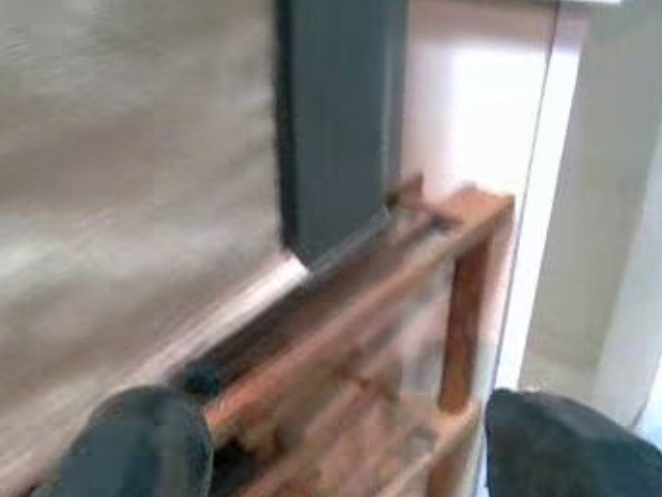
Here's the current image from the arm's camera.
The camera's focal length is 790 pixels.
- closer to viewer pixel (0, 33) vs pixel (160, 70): pixel (0, 33)
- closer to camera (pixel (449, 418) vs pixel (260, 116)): pixel (260, 116)
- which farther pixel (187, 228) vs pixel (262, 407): pixel (262, 407)
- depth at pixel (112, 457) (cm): 7.0
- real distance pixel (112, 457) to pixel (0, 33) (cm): 16.3
